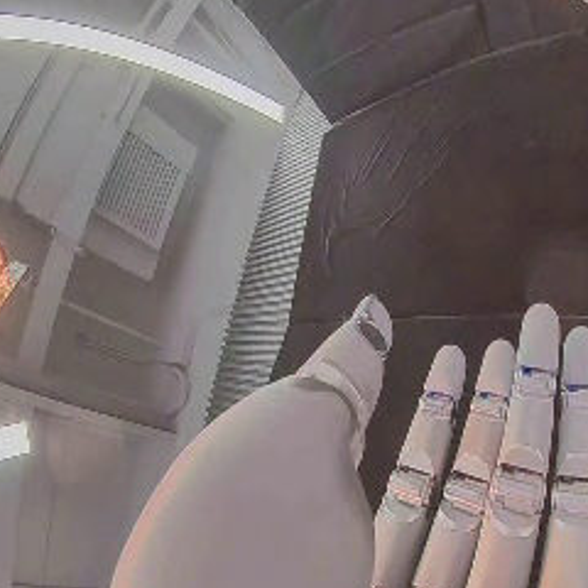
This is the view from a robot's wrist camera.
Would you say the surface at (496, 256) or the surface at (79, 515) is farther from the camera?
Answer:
the surface at (79, 515)
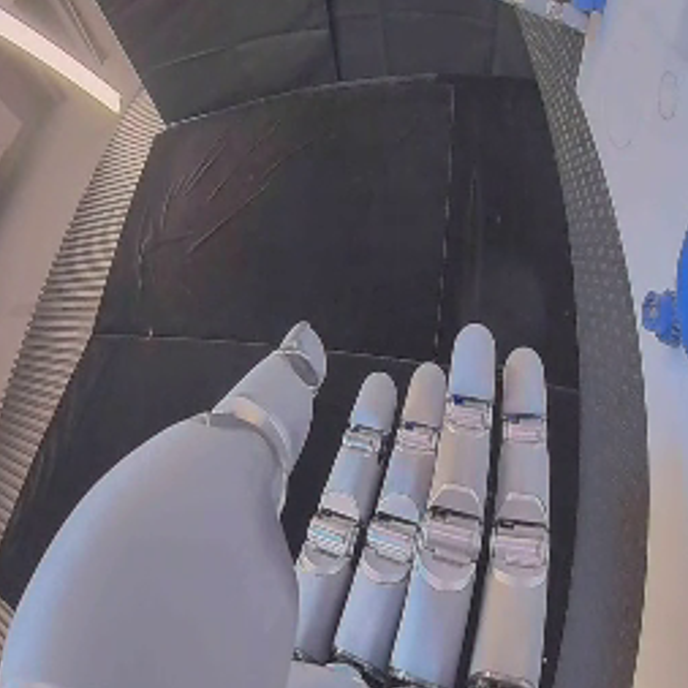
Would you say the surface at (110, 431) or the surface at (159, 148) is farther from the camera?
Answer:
the surface at (159, 148)
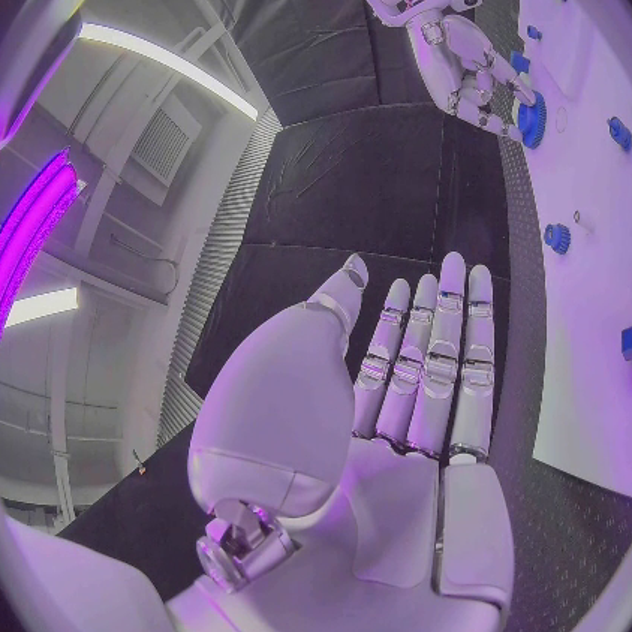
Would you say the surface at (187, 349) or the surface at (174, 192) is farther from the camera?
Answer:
the surface at (174, 192)
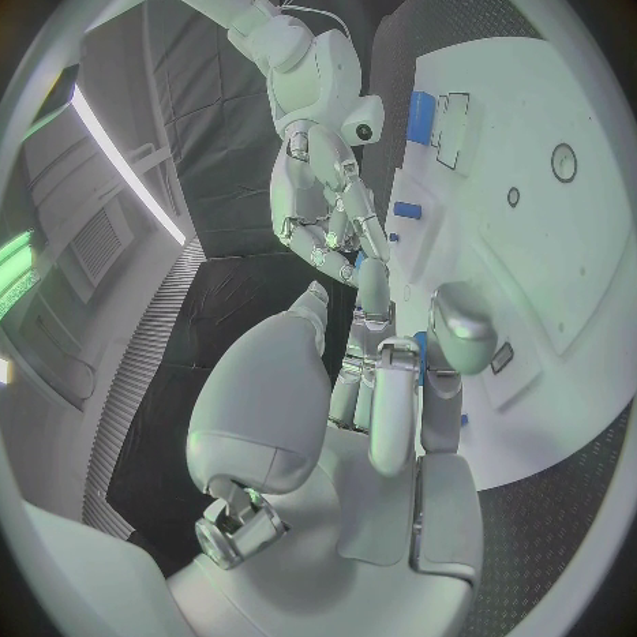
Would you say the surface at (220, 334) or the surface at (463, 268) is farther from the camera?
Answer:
the surface at (220, 334)
